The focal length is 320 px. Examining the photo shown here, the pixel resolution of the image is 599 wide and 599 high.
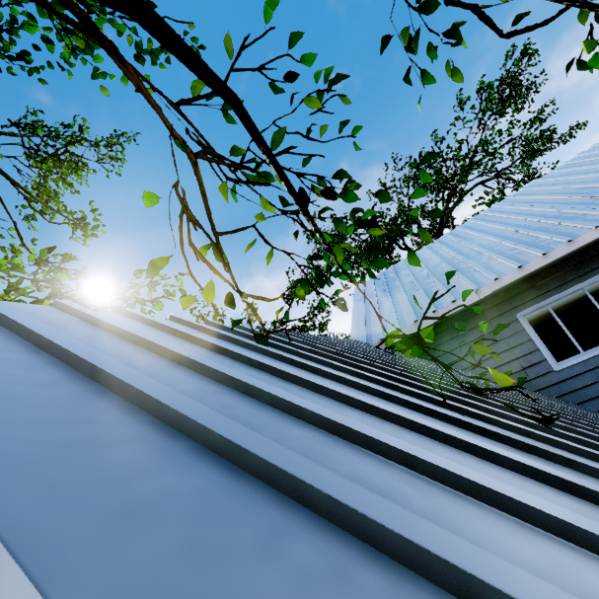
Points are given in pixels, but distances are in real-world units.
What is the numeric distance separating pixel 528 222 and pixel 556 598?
33.8 ft

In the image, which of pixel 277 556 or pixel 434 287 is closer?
pixel 277 556

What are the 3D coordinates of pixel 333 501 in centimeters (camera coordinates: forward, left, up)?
(65, -7, -42)

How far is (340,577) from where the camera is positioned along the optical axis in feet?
1.67

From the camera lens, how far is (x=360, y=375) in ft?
8.32

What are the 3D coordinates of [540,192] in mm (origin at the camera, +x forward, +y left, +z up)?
(10145, -7793, 3445)

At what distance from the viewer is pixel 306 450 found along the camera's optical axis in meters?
0.95

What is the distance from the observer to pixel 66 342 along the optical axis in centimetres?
122

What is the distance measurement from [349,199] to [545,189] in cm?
1116

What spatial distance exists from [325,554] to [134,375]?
808mm

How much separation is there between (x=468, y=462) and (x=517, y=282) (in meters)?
7.38

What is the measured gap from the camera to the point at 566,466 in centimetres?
154

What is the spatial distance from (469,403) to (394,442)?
1.87m

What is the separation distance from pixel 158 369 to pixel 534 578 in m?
1.32

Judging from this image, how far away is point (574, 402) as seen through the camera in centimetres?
641

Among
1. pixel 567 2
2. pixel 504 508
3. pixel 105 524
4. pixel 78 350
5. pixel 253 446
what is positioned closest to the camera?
pixel 105 524

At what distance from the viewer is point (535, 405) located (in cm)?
393

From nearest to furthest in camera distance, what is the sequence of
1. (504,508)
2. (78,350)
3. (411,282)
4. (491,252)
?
(504,508) → (78,350) → (491,252) → (411,282)

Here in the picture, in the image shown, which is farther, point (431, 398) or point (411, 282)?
point (411, 282)

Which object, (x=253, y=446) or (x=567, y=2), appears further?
(x=567, y=2)

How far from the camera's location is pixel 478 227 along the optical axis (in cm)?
1096

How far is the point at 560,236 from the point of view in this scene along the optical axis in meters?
6.73

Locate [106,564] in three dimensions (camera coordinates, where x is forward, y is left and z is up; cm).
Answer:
(43, 26, -36)
